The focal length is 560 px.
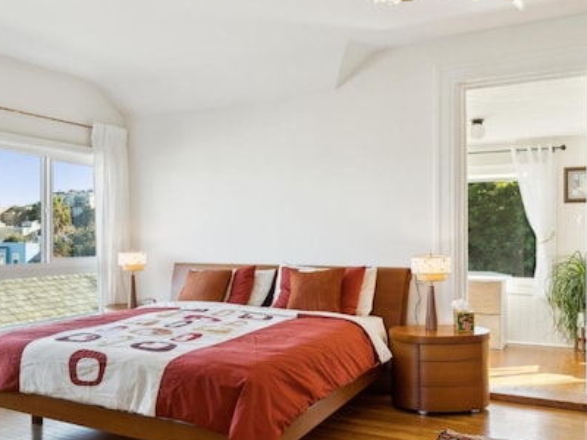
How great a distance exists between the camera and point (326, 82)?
500 centimetres

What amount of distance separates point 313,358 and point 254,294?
5.78ft

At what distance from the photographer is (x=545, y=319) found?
6.34 meters

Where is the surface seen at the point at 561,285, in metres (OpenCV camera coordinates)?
(2.66, 0.66, 5.90)

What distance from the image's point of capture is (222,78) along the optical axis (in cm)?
516

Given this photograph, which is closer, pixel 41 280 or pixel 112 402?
pixel 112 402

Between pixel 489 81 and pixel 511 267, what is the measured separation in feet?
9.06

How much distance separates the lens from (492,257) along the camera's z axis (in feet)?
21.9

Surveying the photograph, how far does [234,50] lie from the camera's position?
4685 mm

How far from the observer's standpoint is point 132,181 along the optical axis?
19.6ft

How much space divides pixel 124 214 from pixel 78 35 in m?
2.02

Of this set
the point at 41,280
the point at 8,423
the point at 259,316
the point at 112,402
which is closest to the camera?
the point at 112,402

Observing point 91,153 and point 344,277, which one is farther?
point 91,153

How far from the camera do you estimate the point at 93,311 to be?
18.2 feet

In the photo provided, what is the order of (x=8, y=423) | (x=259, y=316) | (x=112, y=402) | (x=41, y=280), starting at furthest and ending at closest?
(x=41, y=280)
(x=259, y=316)
(x=8, y=423)
(x=112, y=402)

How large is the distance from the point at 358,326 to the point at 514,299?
3.15 meters

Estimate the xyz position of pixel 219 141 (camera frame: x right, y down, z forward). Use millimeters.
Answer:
(-747, -780, 5589)

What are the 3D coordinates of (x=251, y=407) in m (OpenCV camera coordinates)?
(-0.19, 0.85, 2.51)

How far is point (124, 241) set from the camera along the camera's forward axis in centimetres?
577

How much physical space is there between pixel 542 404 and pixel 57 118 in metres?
4.71

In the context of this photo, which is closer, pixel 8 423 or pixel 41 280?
pixel 8 423

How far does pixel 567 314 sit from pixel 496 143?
2.20 m

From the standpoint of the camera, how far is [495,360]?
18.5 ft
